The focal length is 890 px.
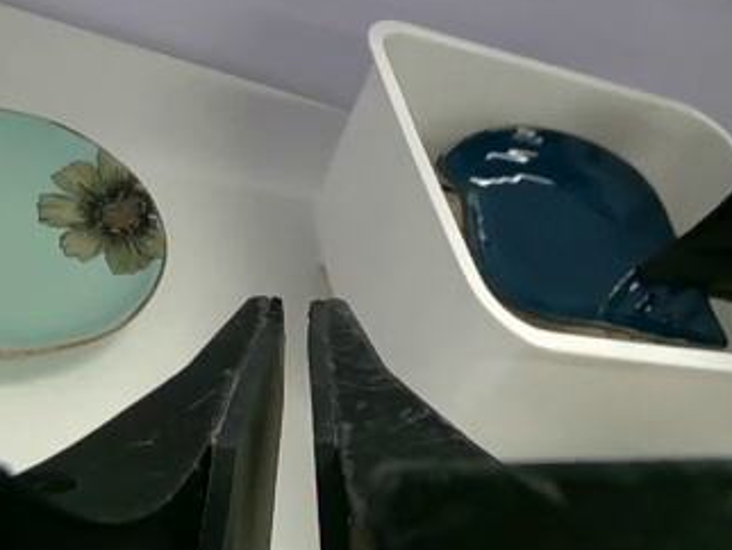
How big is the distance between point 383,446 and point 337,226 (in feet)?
1.712

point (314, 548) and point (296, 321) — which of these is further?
point (296, 321)

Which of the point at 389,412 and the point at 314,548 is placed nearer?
the point at 389,412

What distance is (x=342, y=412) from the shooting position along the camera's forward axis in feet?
0.308

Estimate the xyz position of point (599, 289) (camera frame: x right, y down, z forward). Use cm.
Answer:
(15.3, 0.9, 59.6)

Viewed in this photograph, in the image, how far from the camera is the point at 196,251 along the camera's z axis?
603 millimetres

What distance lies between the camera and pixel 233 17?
730mm

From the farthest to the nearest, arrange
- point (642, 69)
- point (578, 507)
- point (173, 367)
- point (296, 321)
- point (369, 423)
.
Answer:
point (642, 69) → point (296, 321) → point (173, 367) → point (369, 423) → point (578, 507)

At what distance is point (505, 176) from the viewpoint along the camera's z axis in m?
0.622

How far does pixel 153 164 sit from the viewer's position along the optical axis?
64.1 cm

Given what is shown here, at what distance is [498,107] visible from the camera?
0.664 metres

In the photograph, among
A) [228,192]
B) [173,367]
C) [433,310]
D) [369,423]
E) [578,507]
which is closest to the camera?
[578,507]

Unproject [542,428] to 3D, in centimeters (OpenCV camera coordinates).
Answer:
(10.3, 9.0, 53.6)

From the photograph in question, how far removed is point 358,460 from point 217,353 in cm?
3.9

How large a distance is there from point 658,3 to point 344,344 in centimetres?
75.1

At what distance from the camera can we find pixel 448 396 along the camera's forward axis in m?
0.494

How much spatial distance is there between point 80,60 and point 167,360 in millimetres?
283

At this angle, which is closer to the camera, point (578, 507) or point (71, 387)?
point (578, 507)

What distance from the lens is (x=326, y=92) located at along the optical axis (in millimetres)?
800

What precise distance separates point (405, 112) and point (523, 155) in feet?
0.471

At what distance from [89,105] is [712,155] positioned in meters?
0.492

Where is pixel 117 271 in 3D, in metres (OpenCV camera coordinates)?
(-0.155, -0.002, 0.549)

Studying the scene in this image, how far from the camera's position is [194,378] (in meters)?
0.105
